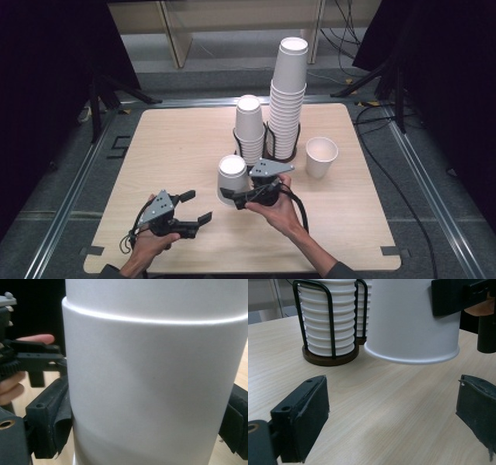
<question>What depth does the camera see the cup at x=410, y=321 at, in centimetres? Leave out the unit.</question>
<answer>12.1</answer>
<question>Find the depth of the point at x=435, y=413. In centimetres, please. Leave out the unit.</question>
<answer>22.2</answer>
<question>For the point at x=311, y=357 and the point at x=248, y=340, whose distance to the camera is larger?</question>
<answer>point at x=248, y=340</answer>
<question>What's the camera depth reading for the point at x=363, y=437, in centimetres? Leave out the unit.</question>
<answer>18.8</answer>
<question>Which of these is closer to the viewer: the point at x=479, y=435 or the point at x=411, y=376?</question>
<answer>point at x=479, y=435</answer>
<question>What is the depth value of the point at x=478, y=392, in centimetres? Leave out the unit.</question>
<answer>8.1</answer>
